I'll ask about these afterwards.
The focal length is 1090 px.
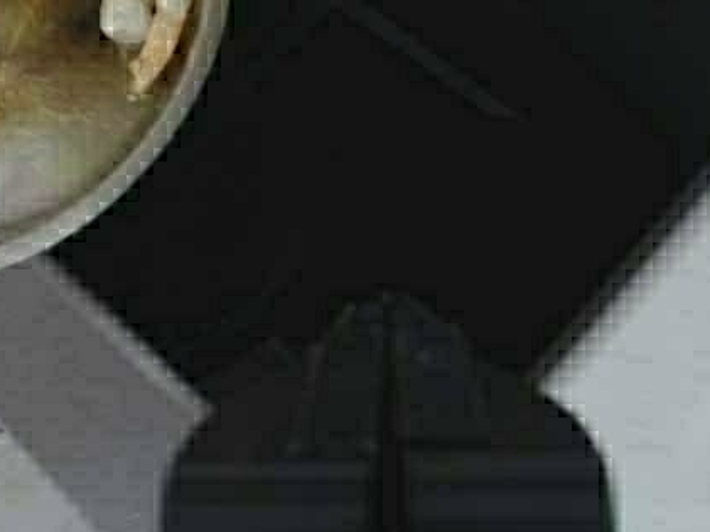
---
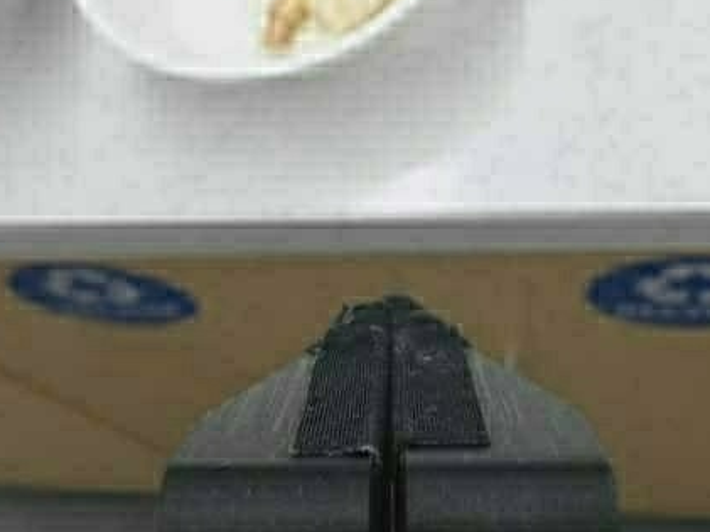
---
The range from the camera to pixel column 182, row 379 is 71.5 centimeters.
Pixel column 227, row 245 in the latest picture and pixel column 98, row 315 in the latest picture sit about 19.3 centimeters from each other.
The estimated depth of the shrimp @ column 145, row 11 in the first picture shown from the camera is 39.5 centimeters.
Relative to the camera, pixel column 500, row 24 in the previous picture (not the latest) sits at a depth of 45.5 centimeters.
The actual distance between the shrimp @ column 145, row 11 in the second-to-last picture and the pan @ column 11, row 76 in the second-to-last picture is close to 5.7 centimeters.
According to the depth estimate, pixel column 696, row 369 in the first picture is 38.5 centimeters from the camera.
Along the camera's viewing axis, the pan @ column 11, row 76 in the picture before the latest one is 40.7 centimeters out.
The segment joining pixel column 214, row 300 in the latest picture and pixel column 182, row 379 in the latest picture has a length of 18.2 centimeters.
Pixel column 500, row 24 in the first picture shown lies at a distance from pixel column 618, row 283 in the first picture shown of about 12.6 centimeters.
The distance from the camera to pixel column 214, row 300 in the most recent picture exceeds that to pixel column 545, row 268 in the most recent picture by 8.7 centimeters.
